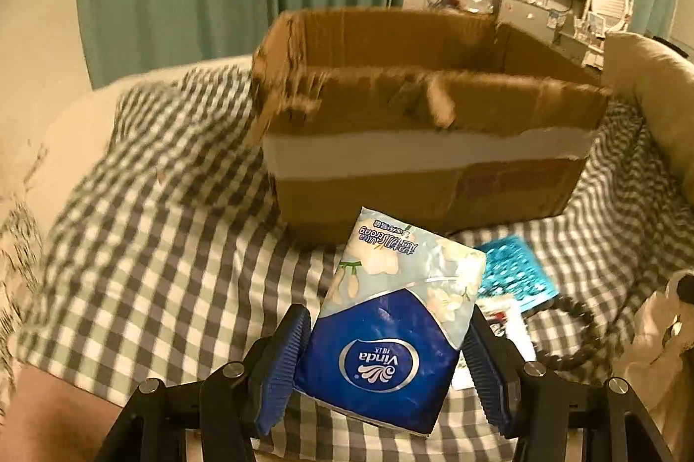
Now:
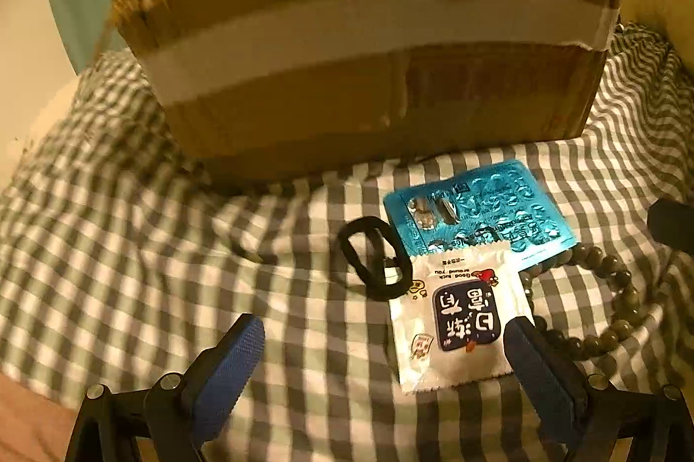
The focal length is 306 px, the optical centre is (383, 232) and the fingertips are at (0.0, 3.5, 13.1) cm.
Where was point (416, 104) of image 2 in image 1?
[457, 198]
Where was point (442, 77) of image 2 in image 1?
[478, 181]
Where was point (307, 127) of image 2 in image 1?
[384, 209]
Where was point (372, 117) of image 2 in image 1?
[431, 208]
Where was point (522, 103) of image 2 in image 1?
[525, 195]
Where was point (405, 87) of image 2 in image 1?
[454, 189]
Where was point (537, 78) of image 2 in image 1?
[538, 179]
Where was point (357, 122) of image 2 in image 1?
[421, 210]
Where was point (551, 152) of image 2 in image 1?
[541, 228]
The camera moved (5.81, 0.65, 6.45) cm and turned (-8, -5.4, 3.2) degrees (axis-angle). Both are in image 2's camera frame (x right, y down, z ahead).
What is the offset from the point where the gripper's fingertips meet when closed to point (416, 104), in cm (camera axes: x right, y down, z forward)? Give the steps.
In image 1: (457, 198)
Lens distortion: small
With the camera's turn undone = (457, 198) rotated by (8, 5.4, -3.2) degrees = (487, 147)
Shift in x = 487 - 416 = 71 px
Pixels from centre = 487 - 383 = 104 px
Depth = (focal length * move right - pixels from centre * move ahead) / shift = (306 * 5.81 - 104 * 6.45) / 71 = (1777.86 - 670.8) / 71 = 1107.06 / 71 = 15.6 cm
Right of the camera ≈ 1.8 cm
Down from the camera ≈ -7.0 cm
Offset = (right, down, depth) - fingertips = (1.8, -7.0, 15.6) - (0.0, 3.5, 13.1) = (1.8, -10.5, 2.5) cm
Between the fingers? no
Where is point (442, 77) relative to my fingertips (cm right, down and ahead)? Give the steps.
In image 1: (478, 181)
Lens distortion: significant, but it mostly cancels in the depth
With the camera's turn undone = (478, 181) rotated by (8, 5.4, -3.2) degrees = (510, 127)
Shift in x = 510 - 442 = 68 px
Pixels from centre = 510 - 383 = 127 px
Depth = (focal length * move right - pixels from centre * move ahead) / shift = (306 * 5.81 - 127 * 6.45) / 68 = (1777.86 - 819.15) / 68 = 958.71 / 68 = 14.1 cm
Right of the camera ≈ 3.0 cm
Down from the camera ≈ -8.0 cm
Offset = (right, down, depth) - fingertips = (3.0, -8.0, 14.1) - (0.0, 3.5, 13.1) = (3.0, -11.5, 1.0) cm
Between the fingers? no
